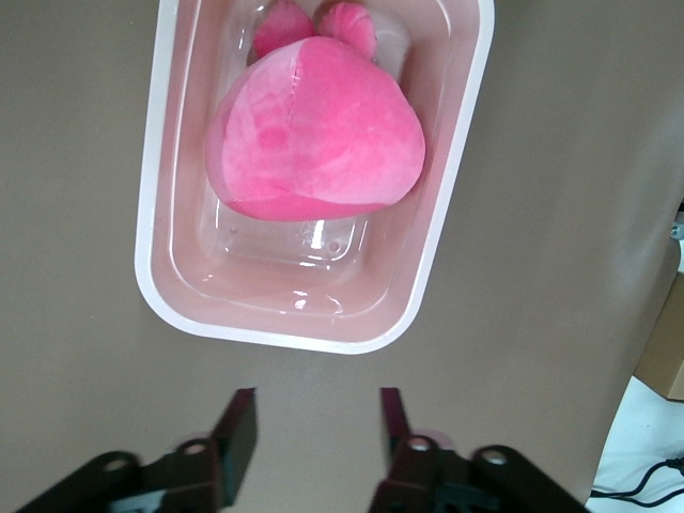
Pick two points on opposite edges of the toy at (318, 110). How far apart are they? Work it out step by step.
True size ≈ 15.9 cm
Opposite edges: (217, 110), (413, 110)
Size in pixels = 413 − 217 = 196 px
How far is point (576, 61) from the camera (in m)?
0.47
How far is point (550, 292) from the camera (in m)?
0.55
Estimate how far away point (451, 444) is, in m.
0.59
